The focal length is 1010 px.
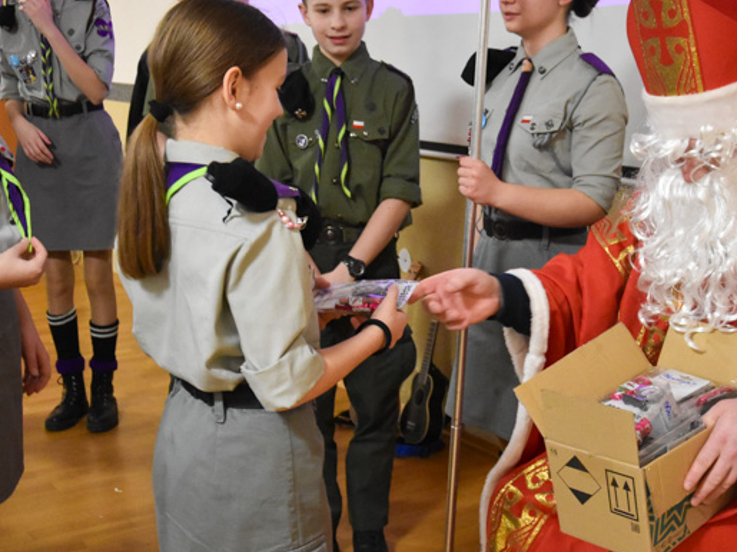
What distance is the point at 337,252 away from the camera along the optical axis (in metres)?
2.75

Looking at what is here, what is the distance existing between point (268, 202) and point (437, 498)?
6.54ft

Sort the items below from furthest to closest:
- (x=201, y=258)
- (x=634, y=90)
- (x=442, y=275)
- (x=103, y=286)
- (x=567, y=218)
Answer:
(x=103, y=286)
(x=634, y=90)
(x=567, y=218)
(x=442, y=275)
(x=201, y=258)

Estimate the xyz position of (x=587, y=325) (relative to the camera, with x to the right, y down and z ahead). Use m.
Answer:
(0.44, 0.10, 2.01)

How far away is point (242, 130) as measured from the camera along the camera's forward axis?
5.08 ft

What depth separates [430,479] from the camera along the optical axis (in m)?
3.37

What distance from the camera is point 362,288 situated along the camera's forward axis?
1.78m

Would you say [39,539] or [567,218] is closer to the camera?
[567,218]

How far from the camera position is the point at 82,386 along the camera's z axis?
3995 mm

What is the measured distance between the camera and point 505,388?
2.52 m

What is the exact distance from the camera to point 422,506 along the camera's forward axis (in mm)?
3163

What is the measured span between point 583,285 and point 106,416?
2372 mm

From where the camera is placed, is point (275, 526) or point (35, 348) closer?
point (275, 526)

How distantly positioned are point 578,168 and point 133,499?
1799mm

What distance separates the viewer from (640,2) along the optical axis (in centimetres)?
180

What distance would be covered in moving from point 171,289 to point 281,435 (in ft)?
0.90

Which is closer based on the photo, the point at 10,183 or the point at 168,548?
the point at 168,548

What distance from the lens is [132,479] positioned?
11.2 ft

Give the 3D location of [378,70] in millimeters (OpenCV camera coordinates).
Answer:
(29, -552, 2734)

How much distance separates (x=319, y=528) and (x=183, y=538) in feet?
0.69

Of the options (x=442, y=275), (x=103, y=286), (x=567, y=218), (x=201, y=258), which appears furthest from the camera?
(x=103, y=286)

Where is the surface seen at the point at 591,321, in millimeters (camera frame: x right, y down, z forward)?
(452, 91, 2011)

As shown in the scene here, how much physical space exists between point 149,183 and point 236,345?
27 cm
